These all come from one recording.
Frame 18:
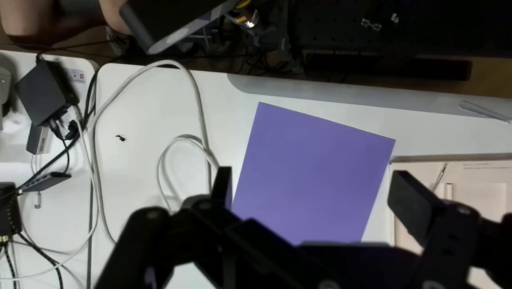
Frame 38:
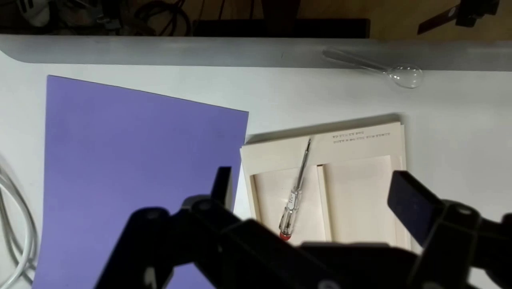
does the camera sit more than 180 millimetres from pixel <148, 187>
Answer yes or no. yes
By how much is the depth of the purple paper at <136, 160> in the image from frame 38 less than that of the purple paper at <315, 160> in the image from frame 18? 174 millimetres
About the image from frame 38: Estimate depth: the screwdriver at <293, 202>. 366 millimetres
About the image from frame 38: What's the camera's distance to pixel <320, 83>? 351 millimetres
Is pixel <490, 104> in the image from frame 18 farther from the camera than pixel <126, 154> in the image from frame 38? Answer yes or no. yes
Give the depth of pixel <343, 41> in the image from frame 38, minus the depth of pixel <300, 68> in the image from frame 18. -240 millimetres
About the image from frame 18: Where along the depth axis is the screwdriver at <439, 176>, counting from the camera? 479 millimetres
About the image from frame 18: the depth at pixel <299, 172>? 569 millimetres
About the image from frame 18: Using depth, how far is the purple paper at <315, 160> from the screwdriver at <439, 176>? 202 millimetres
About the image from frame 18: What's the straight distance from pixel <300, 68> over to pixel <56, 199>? 676 millimetres
